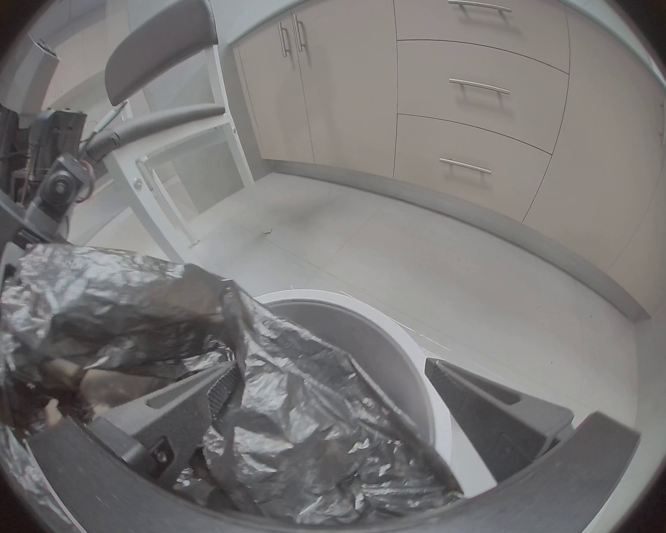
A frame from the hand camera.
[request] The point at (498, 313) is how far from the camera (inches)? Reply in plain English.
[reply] In this image, the depth of the point at (498, 313) is roughly 15 inches.
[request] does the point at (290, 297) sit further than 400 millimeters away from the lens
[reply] nope
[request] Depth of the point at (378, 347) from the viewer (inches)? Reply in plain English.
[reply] The distance from the camera to the point at (378, 347) is 6 inches.
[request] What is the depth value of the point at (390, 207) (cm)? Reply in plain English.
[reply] The z-distance from the camera to the point at (390, 207) is 71 centimeters.
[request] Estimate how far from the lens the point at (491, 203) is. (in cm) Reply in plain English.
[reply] Relative to the camera, the point at (491, 203) sits at a depth of 47 centimeters.
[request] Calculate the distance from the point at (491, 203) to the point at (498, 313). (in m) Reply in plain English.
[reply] Taking depth into account, the point at (491, 203) and the point at (498, 313) are 0.33 meters apart.
